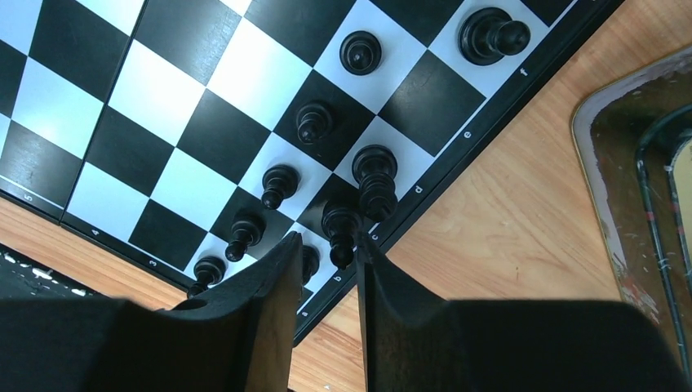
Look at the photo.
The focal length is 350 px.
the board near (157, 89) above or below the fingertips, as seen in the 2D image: above
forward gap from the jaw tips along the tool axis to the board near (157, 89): 4.4 cm
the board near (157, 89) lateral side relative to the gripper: left
